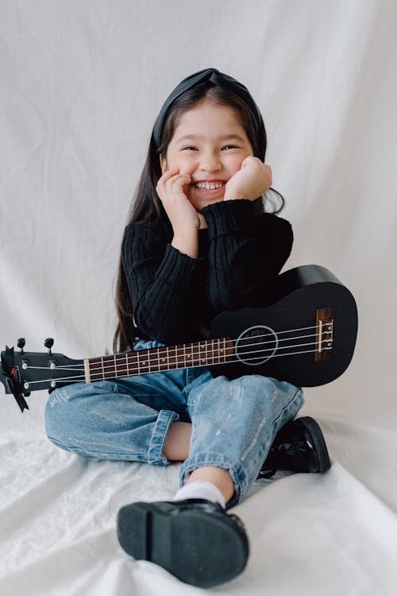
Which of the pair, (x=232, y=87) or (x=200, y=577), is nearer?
(x=200, y=577)

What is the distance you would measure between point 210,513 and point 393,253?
1126 millimetres

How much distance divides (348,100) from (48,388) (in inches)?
41.0

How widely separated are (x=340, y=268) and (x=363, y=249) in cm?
8

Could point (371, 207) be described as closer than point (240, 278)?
No

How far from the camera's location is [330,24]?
5.25 feet

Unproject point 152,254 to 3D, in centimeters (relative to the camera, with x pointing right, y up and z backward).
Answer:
(-9, 9, -131)

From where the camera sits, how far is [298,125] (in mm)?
1675

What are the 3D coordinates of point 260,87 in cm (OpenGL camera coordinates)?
(16, 54, -164)

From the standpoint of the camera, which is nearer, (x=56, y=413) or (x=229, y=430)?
(x=229, y=430)

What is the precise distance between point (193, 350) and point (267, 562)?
440mm

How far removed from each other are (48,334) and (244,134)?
0.73 meters

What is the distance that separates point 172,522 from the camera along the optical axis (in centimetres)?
82

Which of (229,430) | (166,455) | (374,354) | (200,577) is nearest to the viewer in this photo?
(200,577)

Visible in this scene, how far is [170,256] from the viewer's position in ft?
4.06

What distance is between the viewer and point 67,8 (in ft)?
5.19

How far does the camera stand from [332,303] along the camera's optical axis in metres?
1.29

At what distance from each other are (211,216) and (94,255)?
0.52 metres

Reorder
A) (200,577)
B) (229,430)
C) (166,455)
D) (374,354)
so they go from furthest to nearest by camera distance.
(374,354)
(166,455)
(229,430)
(200,577)

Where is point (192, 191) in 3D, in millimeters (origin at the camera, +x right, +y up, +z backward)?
(-12, 220, -1331)

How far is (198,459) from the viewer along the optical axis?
984 millimetres

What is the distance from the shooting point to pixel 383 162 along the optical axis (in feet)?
5.56

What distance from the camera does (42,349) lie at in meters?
1.64
